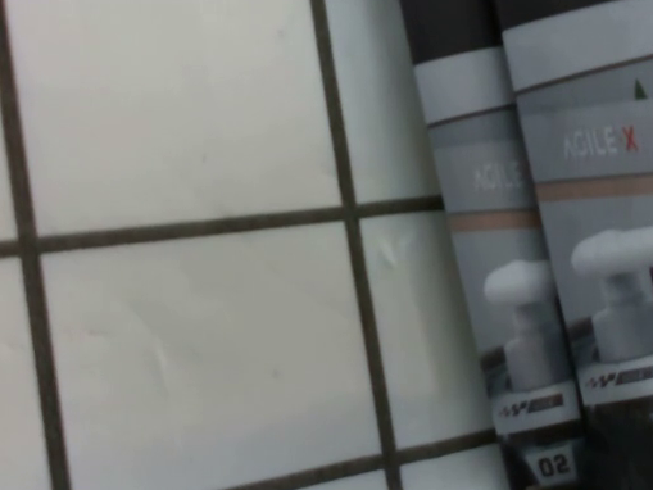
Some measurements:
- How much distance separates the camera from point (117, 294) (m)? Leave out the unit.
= 0.132
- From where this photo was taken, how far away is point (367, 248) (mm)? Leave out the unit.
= 147
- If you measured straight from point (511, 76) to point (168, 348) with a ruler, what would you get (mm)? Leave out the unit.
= 79
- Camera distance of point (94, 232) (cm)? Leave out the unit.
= 13.2
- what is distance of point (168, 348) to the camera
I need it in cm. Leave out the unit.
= 13.3
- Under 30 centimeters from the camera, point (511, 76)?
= Yes.
